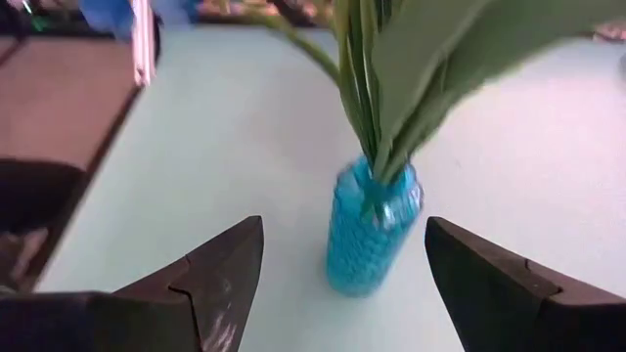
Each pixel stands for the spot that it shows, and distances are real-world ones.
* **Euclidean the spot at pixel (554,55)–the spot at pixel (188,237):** 610 mm
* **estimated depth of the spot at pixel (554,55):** 512 mm
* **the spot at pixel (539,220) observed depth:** 315 mm
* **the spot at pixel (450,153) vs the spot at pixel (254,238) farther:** the spot at pixel (450,153)
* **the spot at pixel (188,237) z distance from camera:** 289 mm
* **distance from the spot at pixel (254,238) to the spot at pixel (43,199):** 335 mm
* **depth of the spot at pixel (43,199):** 310 mm
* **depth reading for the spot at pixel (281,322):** 246 mm
